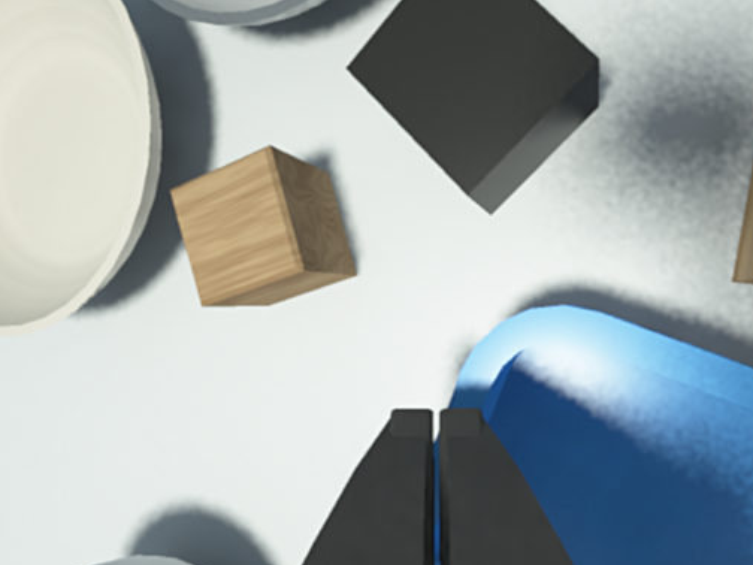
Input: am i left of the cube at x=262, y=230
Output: No
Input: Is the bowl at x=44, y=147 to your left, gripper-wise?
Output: Yes
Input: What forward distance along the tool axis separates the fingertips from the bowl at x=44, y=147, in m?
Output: 0.106 metres
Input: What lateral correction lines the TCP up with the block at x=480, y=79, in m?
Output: 0.009 metres right
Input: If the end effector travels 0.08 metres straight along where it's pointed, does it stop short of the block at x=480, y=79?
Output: No
